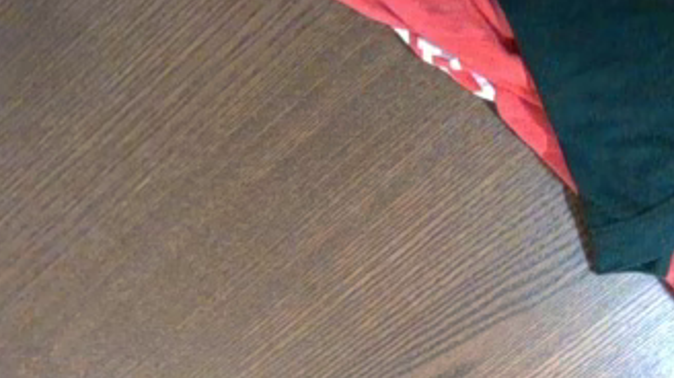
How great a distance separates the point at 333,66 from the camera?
1.015 ft

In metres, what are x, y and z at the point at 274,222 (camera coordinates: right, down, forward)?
(-0.030, 0.016, 0.320)

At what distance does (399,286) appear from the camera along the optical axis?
1.040 feet

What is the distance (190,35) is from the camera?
0.314 m

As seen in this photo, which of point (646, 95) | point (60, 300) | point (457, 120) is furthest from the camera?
point (60, 300)

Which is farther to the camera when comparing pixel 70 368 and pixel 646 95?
pixel 70 368

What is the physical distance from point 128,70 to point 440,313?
7.38 inches

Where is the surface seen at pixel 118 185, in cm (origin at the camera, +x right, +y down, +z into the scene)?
(-10.5, -0.1, 32.4)

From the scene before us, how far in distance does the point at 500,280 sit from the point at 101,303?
195 mm

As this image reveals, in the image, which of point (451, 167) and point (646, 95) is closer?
point (646, 95)

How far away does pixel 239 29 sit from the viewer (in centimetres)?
31.2

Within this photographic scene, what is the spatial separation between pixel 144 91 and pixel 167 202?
54 mm

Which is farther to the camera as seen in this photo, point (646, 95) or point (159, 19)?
point (159, 19)

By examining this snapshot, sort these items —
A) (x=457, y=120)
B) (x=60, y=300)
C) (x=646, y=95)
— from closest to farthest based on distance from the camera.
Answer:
1. (x=646, y=95)
2. (x=457, y=120)
3. (x=60, y=300)

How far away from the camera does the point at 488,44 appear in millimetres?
286

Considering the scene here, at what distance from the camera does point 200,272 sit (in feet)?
1.067

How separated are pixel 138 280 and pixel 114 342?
3.5 cm

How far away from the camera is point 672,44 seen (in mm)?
270

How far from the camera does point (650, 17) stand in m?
0.271

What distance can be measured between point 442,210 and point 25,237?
20.4 cm

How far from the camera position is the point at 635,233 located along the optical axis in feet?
0.941

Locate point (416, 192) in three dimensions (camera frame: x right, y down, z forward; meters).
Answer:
(0.037, 0.002, 0.312)

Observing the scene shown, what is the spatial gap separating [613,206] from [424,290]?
3.68 inches
